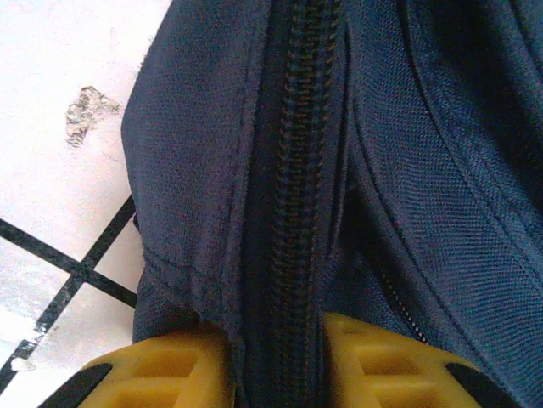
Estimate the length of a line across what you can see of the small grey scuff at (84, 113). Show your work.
Physical span ≈ 1.4 cm
Endpoints: (65, 130), (106, 96)
Span in the image = sqrt((106 - 65)^2 + (130 - 96)^2) = 53 px
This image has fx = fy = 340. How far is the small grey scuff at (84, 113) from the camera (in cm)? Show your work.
Distance = focal length * physical span / span in the image = 340 * 1.4 / 53 = 9.0 cm
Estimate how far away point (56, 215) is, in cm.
9.0
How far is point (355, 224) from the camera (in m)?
0.112
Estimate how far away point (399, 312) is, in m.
0.116
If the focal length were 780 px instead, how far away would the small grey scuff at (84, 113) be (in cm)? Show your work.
Distance = focal length * physical span / span in the image = 780 * 1.4 / 53 = 20.6 cm
